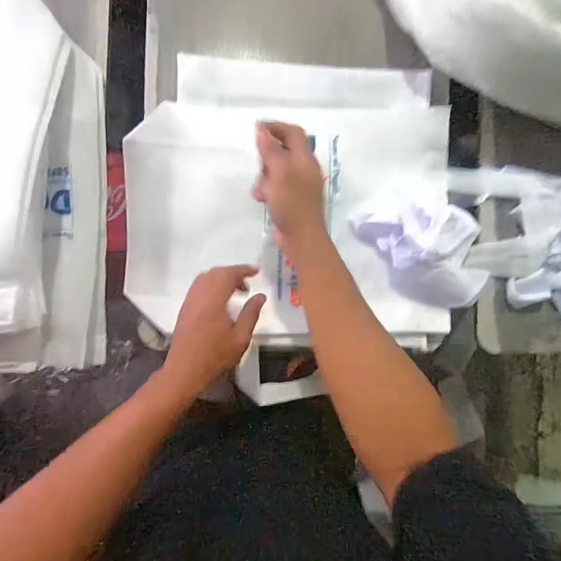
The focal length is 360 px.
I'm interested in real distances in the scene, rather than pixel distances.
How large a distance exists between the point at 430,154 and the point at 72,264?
47.9cm

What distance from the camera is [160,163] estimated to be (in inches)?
17.38

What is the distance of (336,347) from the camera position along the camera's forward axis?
1.048 ft

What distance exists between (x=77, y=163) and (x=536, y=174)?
1.985 feet

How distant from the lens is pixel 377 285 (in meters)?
0.47

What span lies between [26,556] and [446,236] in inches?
19.28

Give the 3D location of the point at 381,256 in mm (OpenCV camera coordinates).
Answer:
(132, -31, 463)

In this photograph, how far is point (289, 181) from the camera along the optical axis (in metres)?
0.32

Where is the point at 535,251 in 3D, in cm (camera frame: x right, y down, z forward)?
(34.0, -3.9, 47.3)

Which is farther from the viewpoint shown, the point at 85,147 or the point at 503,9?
the point at 85,147

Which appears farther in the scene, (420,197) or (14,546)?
(420,197)

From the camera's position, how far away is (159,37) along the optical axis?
1.538ft

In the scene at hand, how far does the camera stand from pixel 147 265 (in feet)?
1.47

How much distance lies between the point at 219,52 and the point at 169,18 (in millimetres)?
73

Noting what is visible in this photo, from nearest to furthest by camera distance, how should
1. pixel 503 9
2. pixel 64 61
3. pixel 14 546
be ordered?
pixel 14 546
pixel 503 9
pixel 64 61

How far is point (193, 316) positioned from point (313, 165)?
0.615ft

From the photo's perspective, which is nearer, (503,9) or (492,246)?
(503,9)

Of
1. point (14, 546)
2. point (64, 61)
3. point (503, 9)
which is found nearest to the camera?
point (14, 546)

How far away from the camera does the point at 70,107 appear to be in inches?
17.52

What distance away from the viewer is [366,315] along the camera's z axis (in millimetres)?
316

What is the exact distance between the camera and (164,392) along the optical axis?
33.3cm

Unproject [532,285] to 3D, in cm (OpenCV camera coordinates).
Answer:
(33.7, 0.8, 47.4)

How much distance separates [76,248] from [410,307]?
0.43 metres
